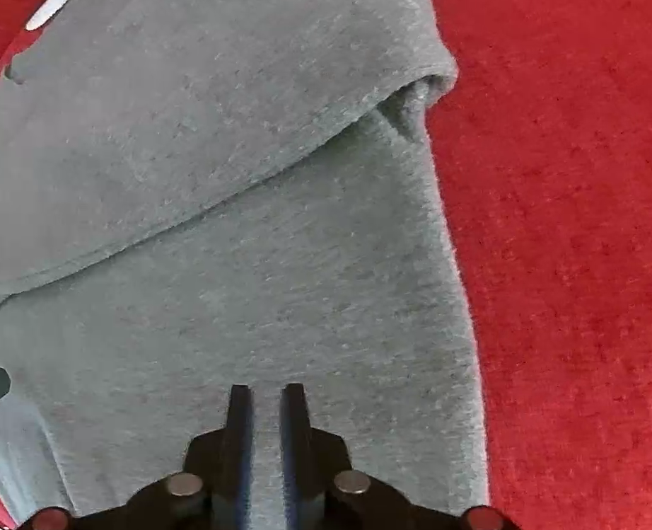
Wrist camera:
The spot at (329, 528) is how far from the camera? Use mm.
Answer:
About 70 mm
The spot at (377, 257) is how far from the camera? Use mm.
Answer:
About 142 mm
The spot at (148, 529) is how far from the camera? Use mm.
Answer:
About 59 mm
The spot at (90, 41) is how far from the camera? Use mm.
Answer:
About 222 mm
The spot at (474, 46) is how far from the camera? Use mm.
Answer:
About 134 mm
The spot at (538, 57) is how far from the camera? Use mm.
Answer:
About 125 mm
